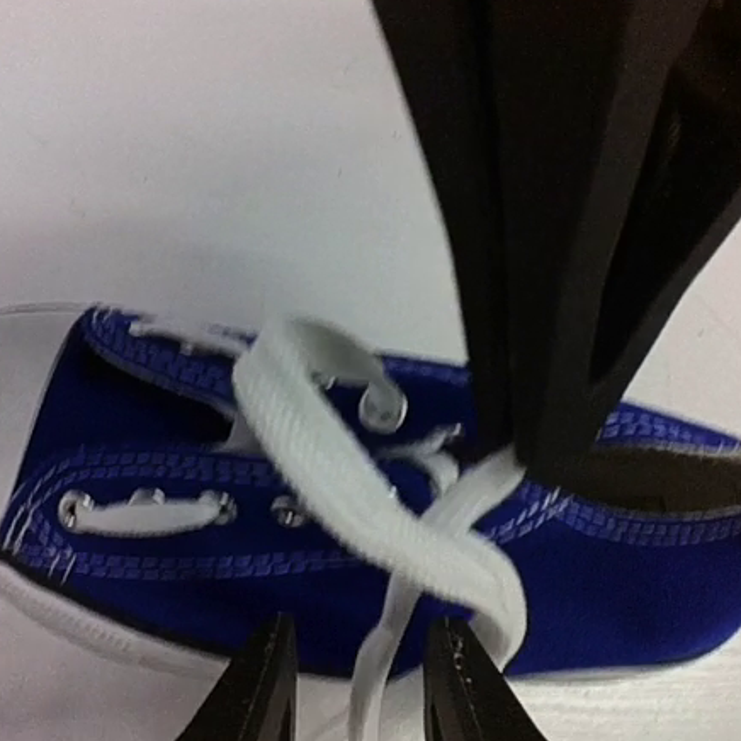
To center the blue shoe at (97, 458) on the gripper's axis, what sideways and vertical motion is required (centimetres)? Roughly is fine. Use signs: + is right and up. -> [-6, +1]
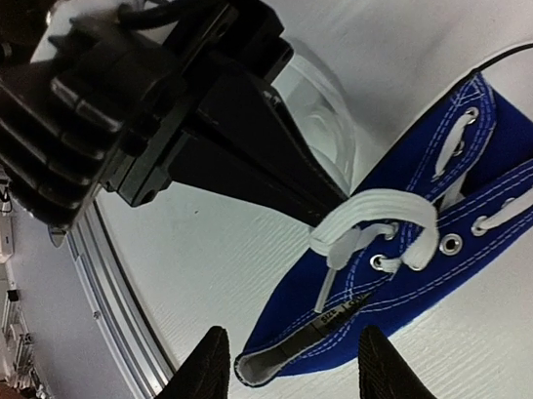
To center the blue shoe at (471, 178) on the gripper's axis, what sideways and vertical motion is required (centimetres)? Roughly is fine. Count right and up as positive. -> [+8, +2]
